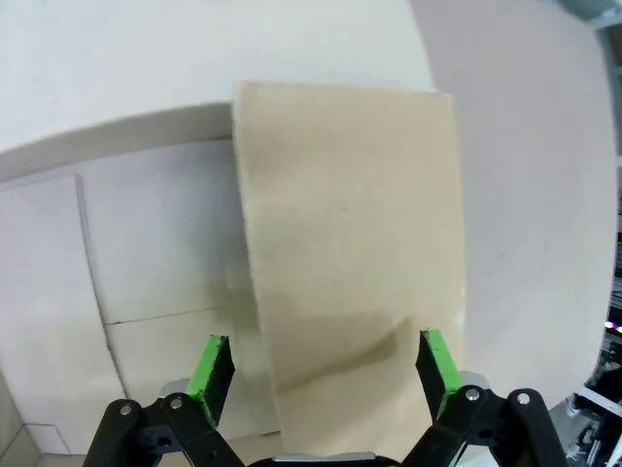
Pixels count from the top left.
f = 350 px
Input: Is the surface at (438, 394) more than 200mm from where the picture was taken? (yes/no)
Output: no
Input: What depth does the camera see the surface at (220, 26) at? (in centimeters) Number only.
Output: 13.8
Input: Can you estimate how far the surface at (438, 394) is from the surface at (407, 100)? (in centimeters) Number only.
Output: 12.4
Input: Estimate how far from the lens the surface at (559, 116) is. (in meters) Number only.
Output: 0.329
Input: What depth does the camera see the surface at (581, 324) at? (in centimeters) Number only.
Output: 40.2
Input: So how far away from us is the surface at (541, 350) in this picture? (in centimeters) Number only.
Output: 37.8
